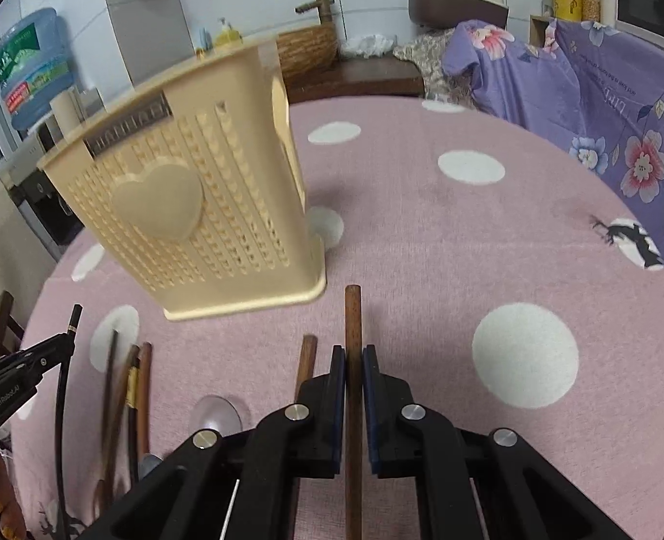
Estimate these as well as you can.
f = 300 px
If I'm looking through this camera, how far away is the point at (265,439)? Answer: approximately 0.063 metres
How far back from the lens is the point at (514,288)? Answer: approximately 0.171 metres
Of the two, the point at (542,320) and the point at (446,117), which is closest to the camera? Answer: the point at (542,320)
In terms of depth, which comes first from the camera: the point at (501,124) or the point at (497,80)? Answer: the point at (501,124)
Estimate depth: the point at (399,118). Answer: approximately 0.380 metres
